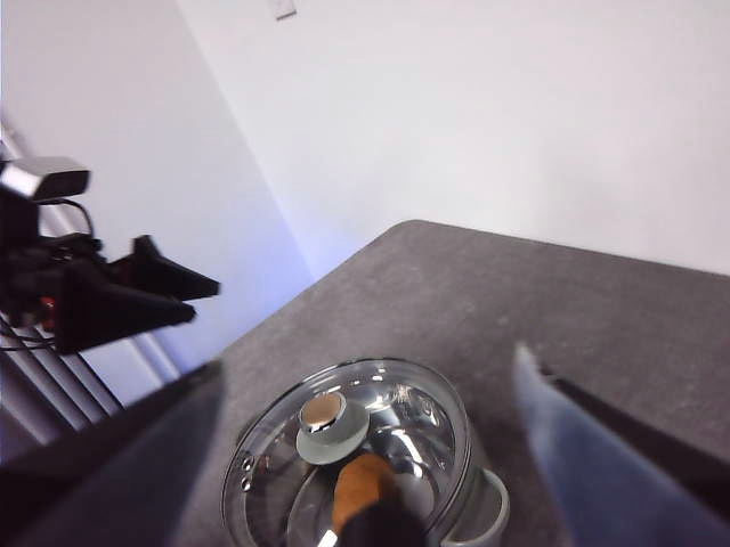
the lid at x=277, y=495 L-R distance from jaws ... Left by 1 cm
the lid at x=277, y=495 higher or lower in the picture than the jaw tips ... Lower
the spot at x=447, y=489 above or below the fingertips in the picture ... Below
